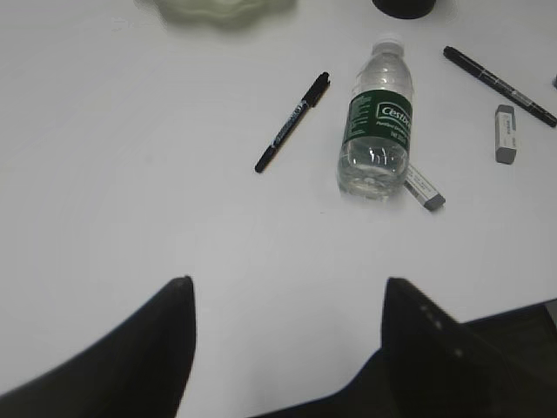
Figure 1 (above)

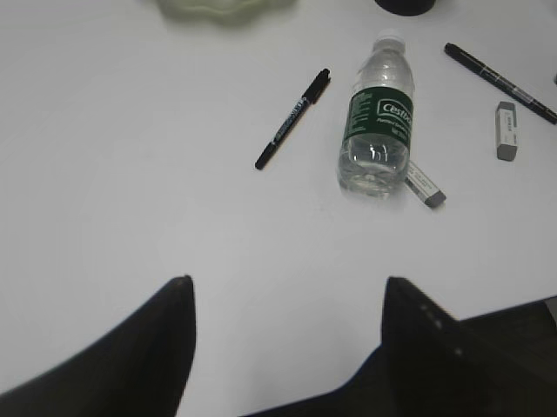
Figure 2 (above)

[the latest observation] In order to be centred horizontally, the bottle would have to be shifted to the left.
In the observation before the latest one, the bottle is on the right.
